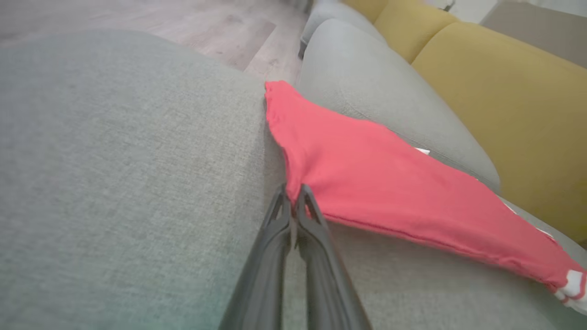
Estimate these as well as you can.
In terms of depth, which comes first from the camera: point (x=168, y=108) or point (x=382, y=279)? point (x=382, y=279)
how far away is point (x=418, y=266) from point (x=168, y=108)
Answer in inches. about 9.0 inches
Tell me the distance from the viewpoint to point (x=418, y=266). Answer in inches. about 6.5 inches
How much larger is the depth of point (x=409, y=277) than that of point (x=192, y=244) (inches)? about 1.6 inches
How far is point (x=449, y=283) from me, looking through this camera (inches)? about 6.6 inches
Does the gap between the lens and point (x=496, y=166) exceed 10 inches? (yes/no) yes
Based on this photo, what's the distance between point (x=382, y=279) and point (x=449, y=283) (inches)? about 2.6 inches
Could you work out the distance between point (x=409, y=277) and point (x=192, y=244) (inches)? about 5.7 inches
